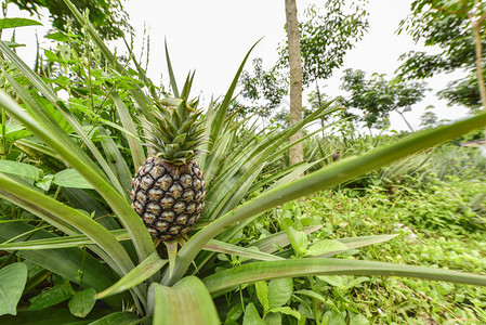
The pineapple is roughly 0.122 m across.
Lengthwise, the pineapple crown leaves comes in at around 0.151 m.
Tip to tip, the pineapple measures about 0.267 m.
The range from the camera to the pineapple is 0.444 m.
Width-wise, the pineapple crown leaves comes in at 0.106 m.
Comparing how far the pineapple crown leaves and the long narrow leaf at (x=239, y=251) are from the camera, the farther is the pineapple crown leaves.
